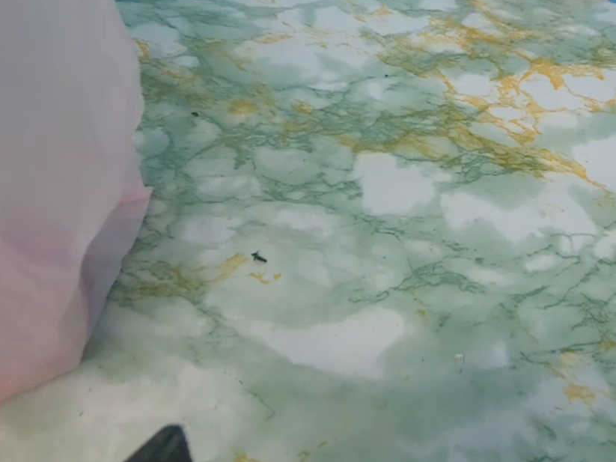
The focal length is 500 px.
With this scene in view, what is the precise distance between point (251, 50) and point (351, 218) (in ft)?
0.474

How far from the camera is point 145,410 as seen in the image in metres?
0.216

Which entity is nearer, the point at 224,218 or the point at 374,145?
the point at 224,218

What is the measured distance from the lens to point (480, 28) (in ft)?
1.132

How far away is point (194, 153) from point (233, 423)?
0.135 m

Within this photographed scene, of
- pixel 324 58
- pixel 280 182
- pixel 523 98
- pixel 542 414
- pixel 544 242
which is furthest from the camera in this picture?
pixel 324 58

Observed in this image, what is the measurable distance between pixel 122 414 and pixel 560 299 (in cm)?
18.6

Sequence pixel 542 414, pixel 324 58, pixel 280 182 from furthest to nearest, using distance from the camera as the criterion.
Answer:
pixel 324 58
pixel 280 182
pixel 542 414

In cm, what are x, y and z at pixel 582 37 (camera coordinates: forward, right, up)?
(33.4, 20.8, 13.8)

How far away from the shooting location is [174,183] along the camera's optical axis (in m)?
0.277

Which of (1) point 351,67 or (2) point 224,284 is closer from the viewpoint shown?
(2) point 224,284

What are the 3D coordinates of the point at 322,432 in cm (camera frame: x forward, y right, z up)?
(20.4, 0.8, -7.0)

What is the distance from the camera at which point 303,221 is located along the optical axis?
258mm

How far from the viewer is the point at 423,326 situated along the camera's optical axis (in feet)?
0.730

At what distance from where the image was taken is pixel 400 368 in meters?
0.214

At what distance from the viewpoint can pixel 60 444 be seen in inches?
8.39

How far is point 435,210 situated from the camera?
10.08 inches

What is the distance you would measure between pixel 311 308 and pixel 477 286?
0.252ft

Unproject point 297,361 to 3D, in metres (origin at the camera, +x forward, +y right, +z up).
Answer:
(0.220, -0.001, -0.049)

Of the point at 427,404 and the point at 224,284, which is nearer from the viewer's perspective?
the point at 427,404

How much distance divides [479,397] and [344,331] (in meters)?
0.062

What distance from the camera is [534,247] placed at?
0.782 ft

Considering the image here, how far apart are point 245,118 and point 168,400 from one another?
148 mm
